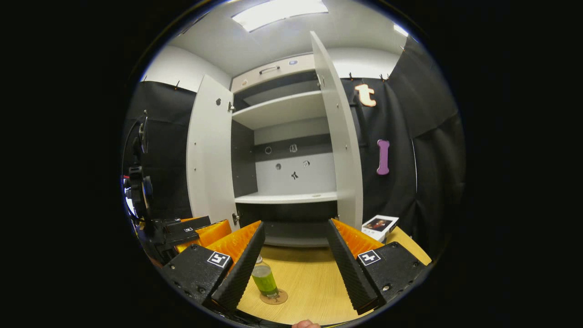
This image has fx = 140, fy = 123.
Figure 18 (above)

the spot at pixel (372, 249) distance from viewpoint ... 7.8 cm
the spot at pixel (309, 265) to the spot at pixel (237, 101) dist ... 98.4 cm
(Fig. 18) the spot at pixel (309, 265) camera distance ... 39.0 cm
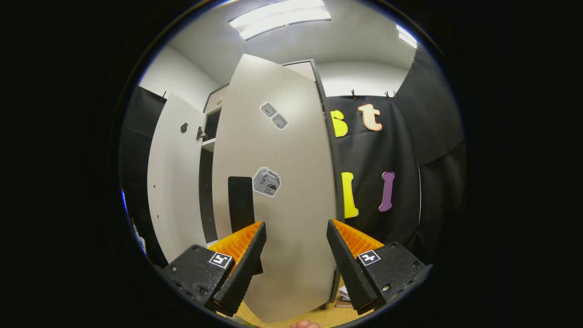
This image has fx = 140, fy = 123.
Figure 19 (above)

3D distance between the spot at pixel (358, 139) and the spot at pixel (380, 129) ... 20.7 cm
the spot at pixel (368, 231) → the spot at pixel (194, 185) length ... 92.5 cm
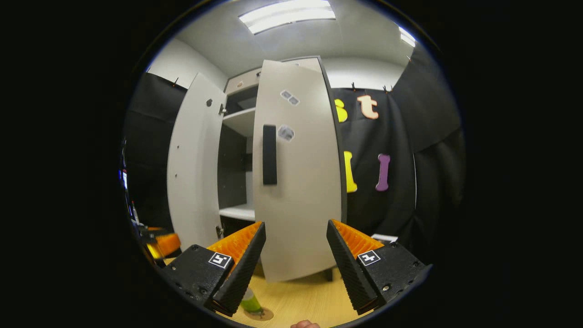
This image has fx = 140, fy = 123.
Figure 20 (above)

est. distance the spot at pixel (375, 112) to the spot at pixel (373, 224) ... 91.3 cm
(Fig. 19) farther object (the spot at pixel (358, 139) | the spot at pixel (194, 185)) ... The spot at pixel (358, 139)
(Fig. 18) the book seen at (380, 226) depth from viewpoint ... 43.5 cm
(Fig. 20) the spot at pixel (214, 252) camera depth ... 7.0 cm
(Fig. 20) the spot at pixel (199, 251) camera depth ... 6.5 cm
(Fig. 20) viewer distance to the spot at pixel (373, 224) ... 74.3 cm
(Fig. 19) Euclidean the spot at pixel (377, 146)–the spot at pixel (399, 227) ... 63.3 cm
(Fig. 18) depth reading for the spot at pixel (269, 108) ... 58.8 cm
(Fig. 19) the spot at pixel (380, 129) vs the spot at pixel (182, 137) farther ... The spot at pixel (380, 129)
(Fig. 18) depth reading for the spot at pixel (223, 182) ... 58.6 cm
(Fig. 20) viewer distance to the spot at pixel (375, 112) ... 76.5 cm
